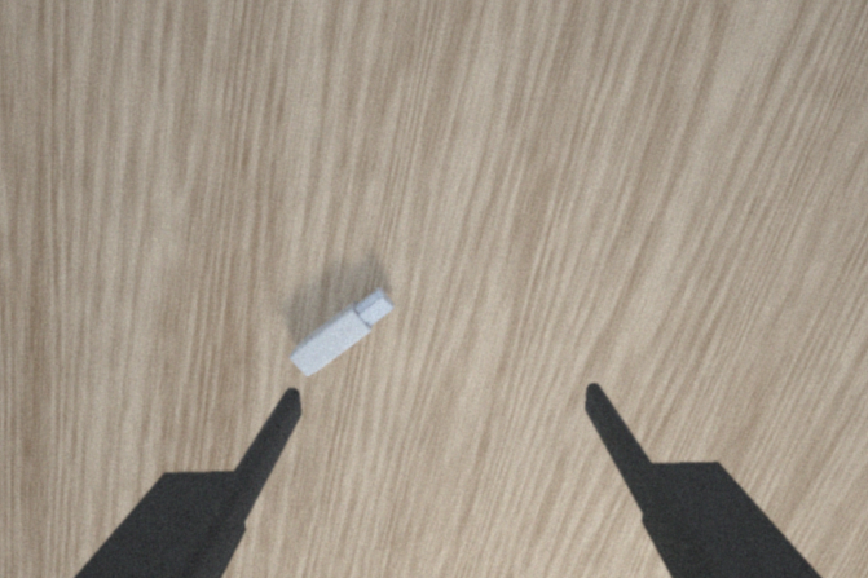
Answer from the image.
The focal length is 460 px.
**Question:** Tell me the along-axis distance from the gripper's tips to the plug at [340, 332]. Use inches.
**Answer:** 3.6 inches or so.

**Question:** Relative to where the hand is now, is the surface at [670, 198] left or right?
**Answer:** Confirmed: right.

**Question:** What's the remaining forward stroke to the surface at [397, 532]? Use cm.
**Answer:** Roughly 10.8 centimetres.

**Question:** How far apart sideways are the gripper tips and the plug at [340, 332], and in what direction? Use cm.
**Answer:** Should be 4.9 centimetres left.

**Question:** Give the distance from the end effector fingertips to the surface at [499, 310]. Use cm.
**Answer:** It measures 11.4 centimetres.

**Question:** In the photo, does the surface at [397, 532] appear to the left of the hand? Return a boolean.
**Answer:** true

